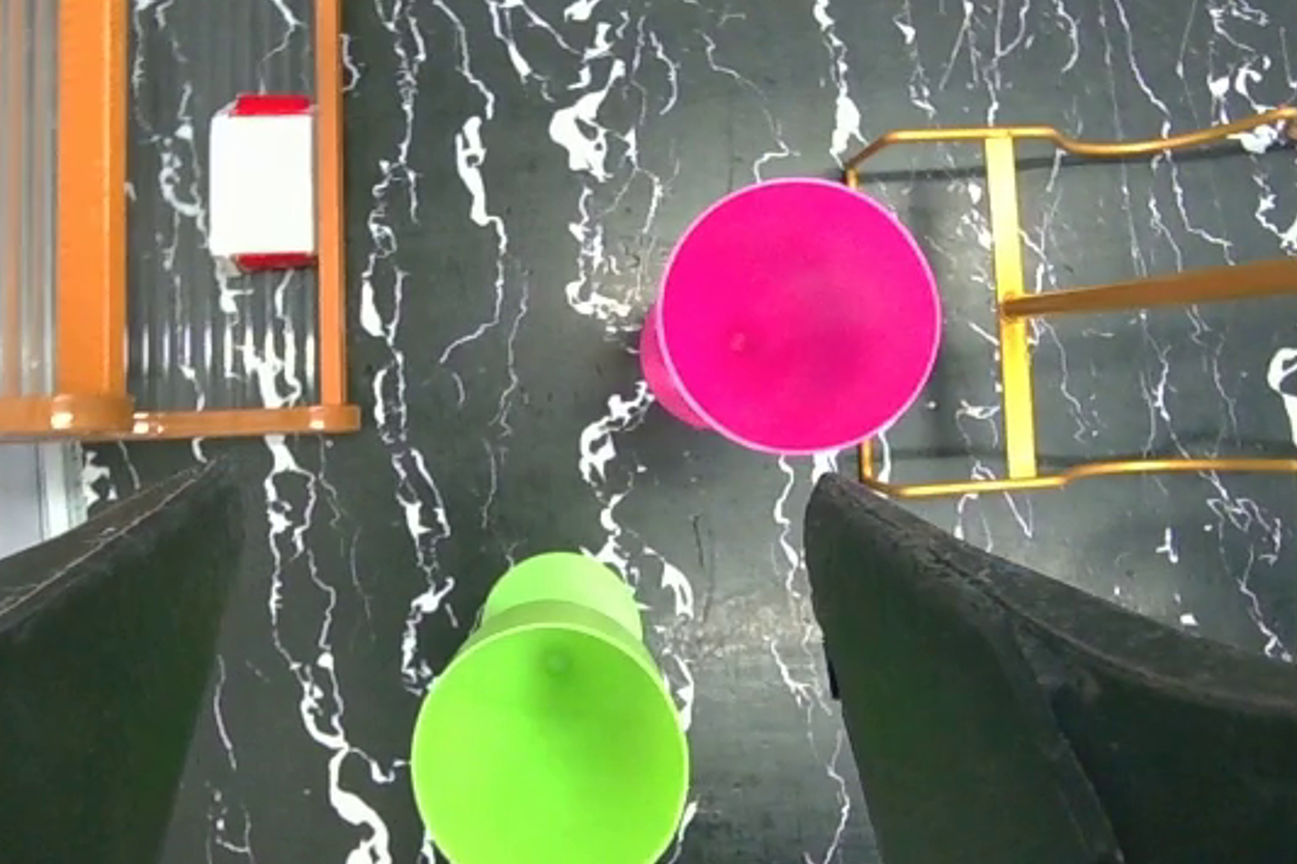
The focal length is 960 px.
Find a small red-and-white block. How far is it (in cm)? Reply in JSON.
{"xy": [264, 132], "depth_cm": 44.1}
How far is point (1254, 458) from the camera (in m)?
0.43
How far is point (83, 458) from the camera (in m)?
0.46
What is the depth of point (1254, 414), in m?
0.43
